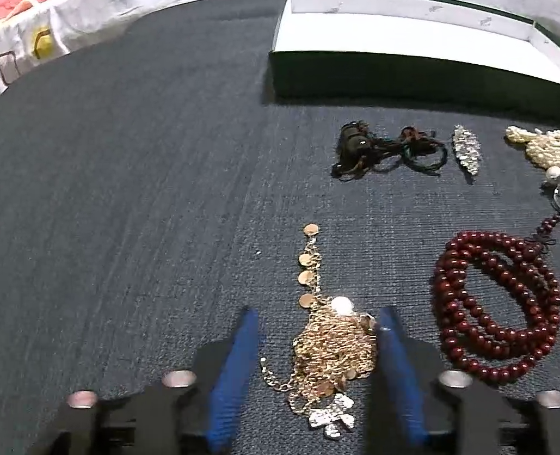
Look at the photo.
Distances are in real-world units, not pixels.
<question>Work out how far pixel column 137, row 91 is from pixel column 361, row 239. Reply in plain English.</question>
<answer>Straight-line distance, pixel column 137, row 91 to pixel column 361, row 239: 227 millimeters.</answer>
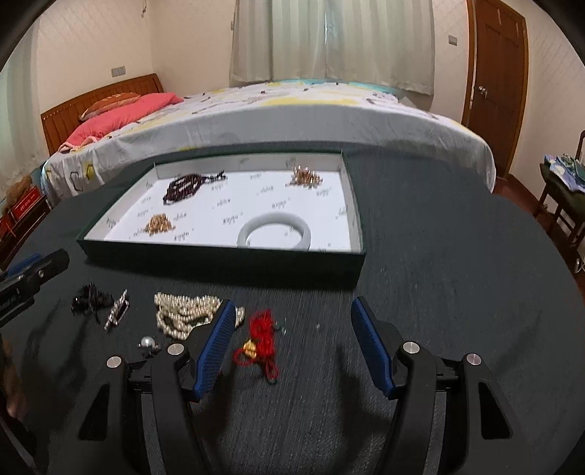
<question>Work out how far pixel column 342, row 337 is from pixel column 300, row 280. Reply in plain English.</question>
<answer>Straight-line distance, pixel column 342, row 337 to pixel column 300, row 280: 58 millimeters.</answer>
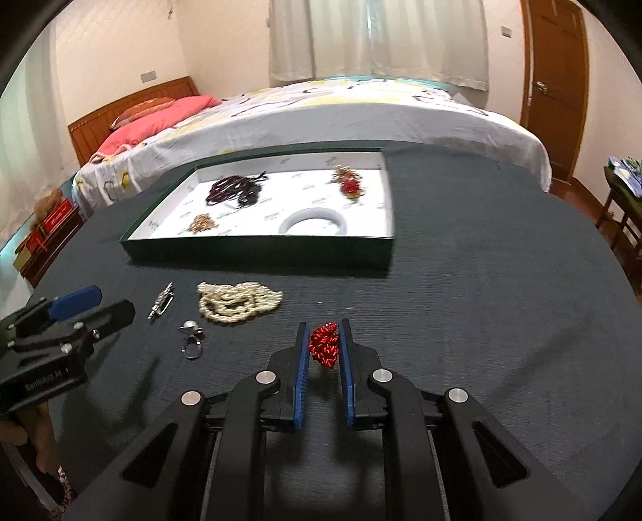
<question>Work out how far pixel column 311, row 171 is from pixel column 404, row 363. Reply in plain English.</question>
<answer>Straight-line distance, pixel column 311, row 171 to pixel column 404, row 363: 304 millimeters.</answer>
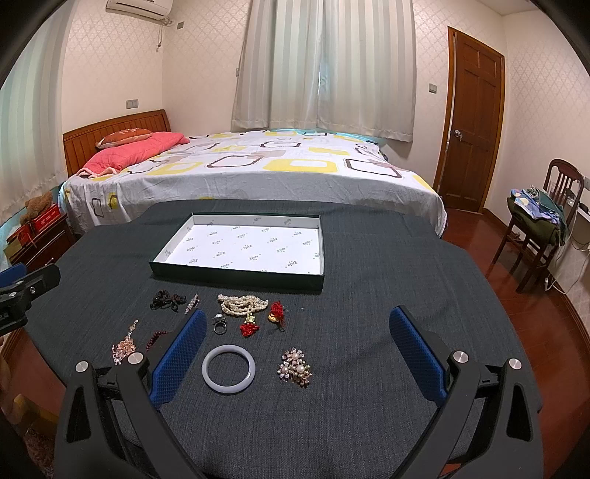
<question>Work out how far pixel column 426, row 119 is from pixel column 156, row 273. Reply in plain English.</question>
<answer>Straight-line distance, pixel column 426, row 119 to pixel column 156, row 273: 2330 millimeters.</answer>
